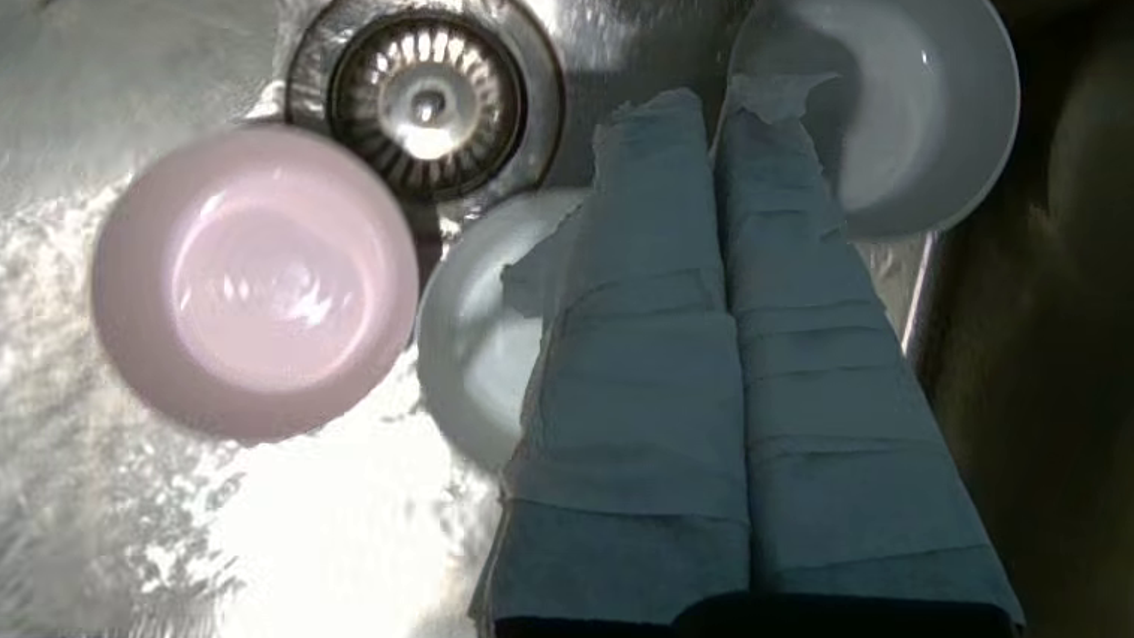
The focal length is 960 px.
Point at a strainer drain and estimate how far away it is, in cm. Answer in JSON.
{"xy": [425, 87], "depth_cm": 42.2}
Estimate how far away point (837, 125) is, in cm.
43.2
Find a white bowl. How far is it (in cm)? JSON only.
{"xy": [470, 349], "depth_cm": 41.1}
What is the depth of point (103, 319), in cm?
39.2
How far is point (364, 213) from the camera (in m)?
0.401
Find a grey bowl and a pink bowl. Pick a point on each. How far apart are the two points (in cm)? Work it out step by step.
Grey bowl: pixel (920, 78), depth ≈ 42.9 cm
Pink bowl: pixel (258, 283), depth ≈ 40.5 cm
Offset across the image ≈ 30.1 cm
Depth offset = 42.9 - 40.5 = 2.4 cm
Straight-line distance = √(offset across the image² + depth offset²) = √(30.1² + 2.4²) = 30.2 cm
